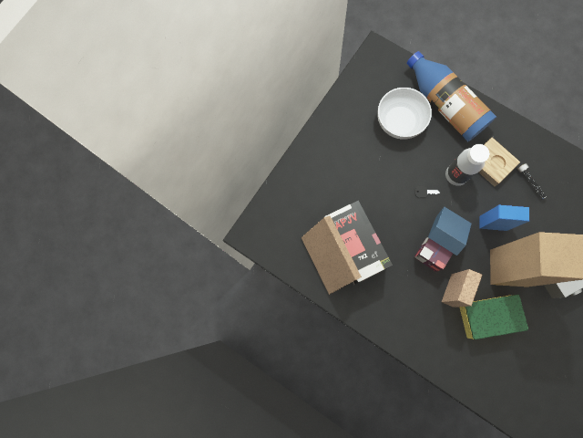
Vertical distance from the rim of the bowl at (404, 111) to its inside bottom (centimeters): 3.7
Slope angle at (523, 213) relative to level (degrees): 0
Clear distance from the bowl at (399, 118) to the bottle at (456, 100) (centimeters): 0.9
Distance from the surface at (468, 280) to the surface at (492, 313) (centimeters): 9.1
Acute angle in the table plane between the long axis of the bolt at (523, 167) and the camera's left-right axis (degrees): 60
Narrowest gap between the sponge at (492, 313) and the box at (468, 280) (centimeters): 0.8
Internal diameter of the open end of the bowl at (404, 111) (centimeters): 9.1
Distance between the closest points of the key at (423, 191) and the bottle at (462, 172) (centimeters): 2.7
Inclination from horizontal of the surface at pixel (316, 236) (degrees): 62
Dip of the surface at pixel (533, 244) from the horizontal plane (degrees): 90
